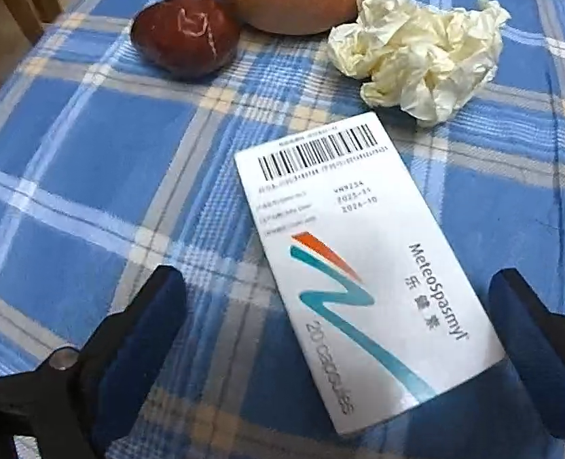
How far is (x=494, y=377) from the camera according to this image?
0.365 feet

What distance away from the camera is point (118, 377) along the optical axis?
82 millimetres

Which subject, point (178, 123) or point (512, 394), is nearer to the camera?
point (512, 394)

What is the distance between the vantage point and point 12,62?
1.079 metres

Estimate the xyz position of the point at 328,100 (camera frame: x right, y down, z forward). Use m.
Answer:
(0.018, -0.051, 0.159)

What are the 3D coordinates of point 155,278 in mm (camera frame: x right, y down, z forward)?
(-35, 14, 111)

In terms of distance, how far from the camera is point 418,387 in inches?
3.89

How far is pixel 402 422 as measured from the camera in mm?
110

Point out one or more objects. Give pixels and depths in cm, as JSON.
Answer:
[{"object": "crumpled tissue", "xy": [417, 54], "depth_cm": 11.3}, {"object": "white medicine box", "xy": [366, 258], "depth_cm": 11.2}, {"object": "blue plaid tablecloth", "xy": [74, 251], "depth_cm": 13.9}]

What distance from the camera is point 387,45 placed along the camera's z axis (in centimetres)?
12.4

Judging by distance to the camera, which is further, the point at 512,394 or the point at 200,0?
the point at 200,0

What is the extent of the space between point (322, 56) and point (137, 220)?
0.103 metres

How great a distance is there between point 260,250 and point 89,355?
2.67 inches

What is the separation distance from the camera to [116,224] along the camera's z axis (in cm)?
14.3

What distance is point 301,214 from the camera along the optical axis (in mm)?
119

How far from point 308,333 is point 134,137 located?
104 millimetres

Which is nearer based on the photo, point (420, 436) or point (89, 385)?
point (89, 385)

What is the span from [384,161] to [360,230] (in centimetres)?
2.4
